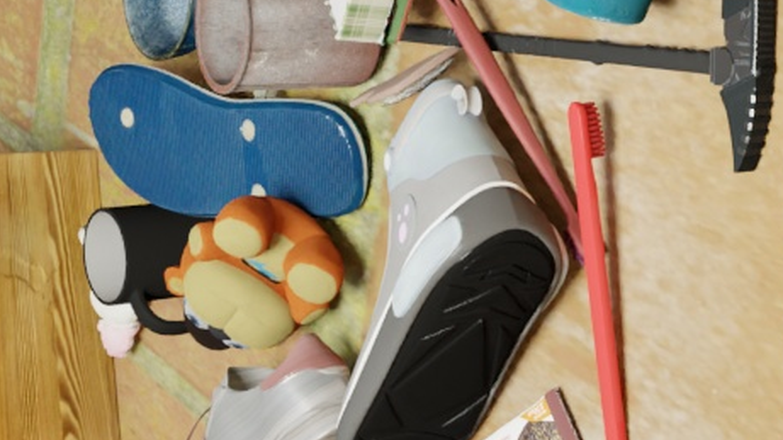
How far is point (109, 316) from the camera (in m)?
1.355
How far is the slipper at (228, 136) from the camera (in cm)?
119.4
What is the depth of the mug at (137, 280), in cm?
125.6
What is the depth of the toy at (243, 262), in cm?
112.8
